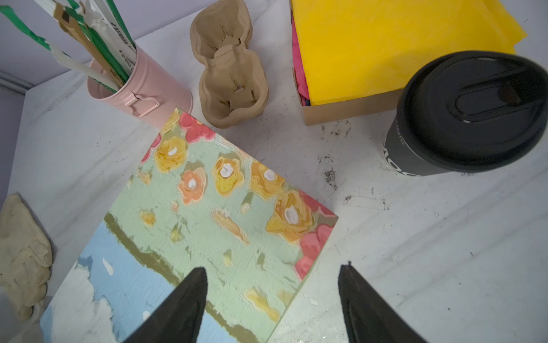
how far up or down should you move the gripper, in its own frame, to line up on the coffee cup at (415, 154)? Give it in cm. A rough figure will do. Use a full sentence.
The up/down move of the end effector in its own frame that lines it up with the coffee cup at (415, 154) is 2 cm up.
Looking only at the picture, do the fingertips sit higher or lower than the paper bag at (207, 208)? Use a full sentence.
In the picture, the fingertips appear lower than the paper bag at (207, 208).
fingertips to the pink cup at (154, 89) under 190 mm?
no
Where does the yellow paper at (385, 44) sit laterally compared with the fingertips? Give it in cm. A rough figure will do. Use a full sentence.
To line the gripper up with the yellow paper at (385, 44), it needs to move 15 cm to the right.
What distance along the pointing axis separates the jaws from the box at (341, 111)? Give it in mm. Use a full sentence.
Ignoring sideways offset, the box at (341, 111) is ahead of the fingertips along the tool axis by 201 mm.
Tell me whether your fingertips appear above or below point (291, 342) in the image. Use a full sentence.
In the image, the fingertips are above point (291, 342).
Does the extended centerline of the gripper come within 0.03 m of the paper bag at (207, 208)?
no
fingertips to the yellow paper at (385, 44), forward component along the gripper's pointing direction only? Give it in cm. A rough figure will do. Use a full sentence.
The yellow paper at (385, 44) lies ahead of the gripper tips, along the gripper axis, by 21 cm.
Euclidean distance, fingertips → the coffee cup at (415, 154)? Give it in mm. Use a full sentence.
The gap from the gripper tips to the coffee cup at (415, 154) is around 153 mm.
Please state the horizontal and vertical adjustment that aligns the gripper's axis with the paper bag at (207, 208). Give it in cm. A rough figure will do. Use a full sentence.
The sideways and vertical offset from the gripper's axis to the paper bag at (207, 208) is 6 cm to the left and 3 cm down.
